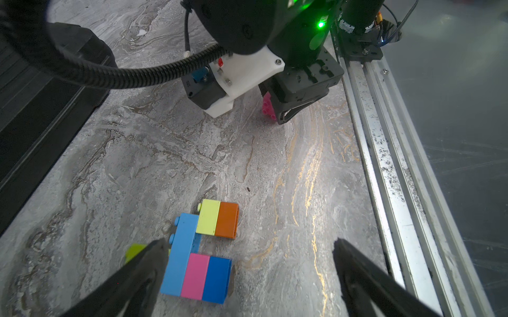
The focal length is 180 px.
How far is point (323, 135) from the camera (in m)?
0.262
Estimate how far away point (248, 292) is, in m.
0.181
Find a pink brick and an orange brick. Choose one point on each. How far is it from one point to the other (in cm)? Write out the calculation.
Pink brick: at (194, 279), depth ≈ 15.7 cm
Orange brick: at (228, 210), depth ≈ 18.3 cm
Offset in the image plane ≈ 5.6 cm
Depth offset = 18.3 - 15.7 = 2.6 cm
Straight-line distance = √(offset in the image plane² + depth offset²) = √(5.6² + 2.6²) = 6.2 cm
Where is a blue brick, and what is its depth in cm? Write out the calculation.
Location: (219, 265)
Opposite edges: (206, 278), (229, 282)
Span in pixels = √((229 - 206)² + (282 - 278)²) = 23 px
True span ≈ 2.1 cm
Distance = focal length × true span / span in pixels = 180 × 2.1 / 23 = 16.4 cm
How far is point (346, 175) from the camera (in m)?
0.236
